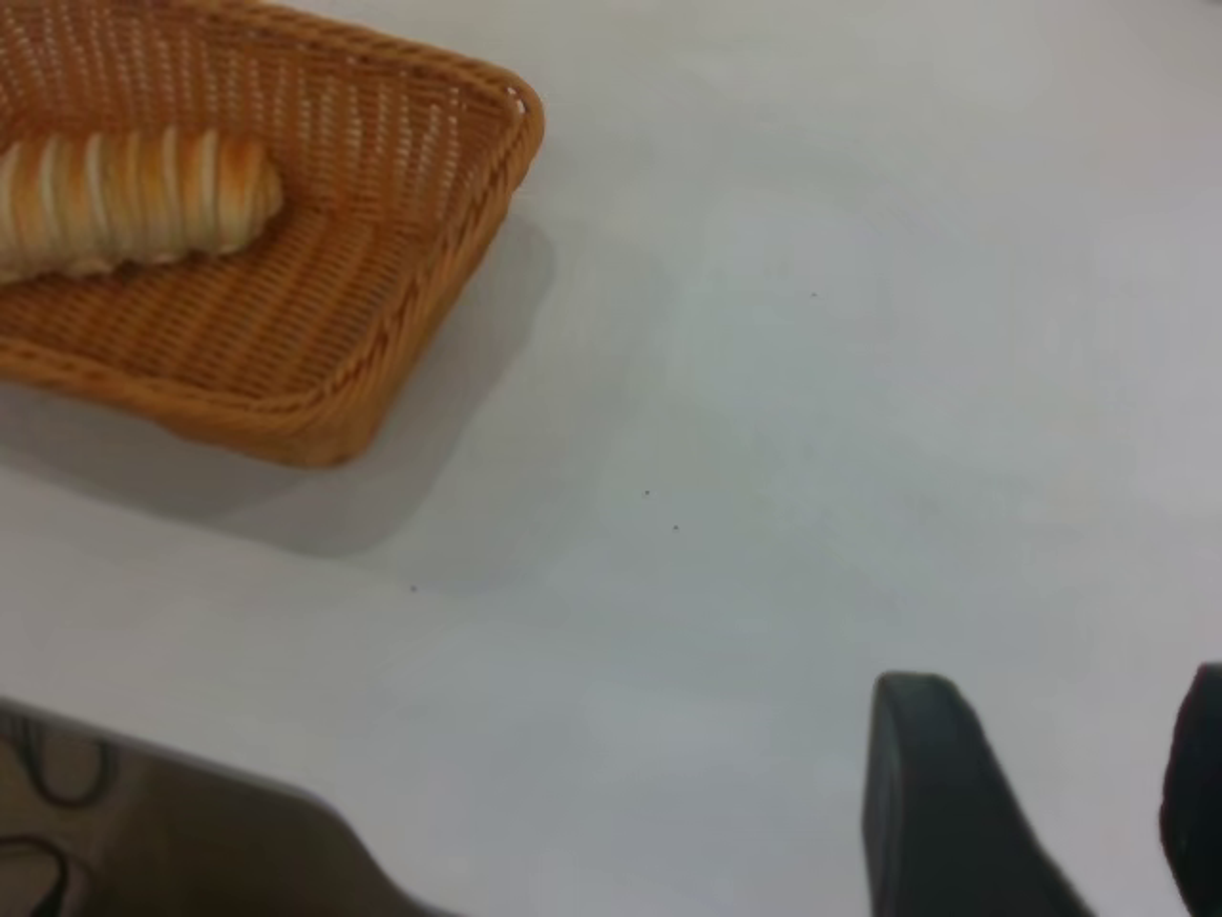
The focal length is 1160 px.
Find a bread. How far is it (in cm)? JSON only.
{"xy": [96, 201], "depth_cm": 47.9}
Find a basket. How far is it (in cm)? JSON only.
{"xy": [273, 352], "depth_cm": 49.3}
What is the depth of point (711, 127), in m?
0.589
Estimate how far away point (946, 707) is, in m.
0.115
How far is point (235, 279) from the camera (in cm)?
51.3
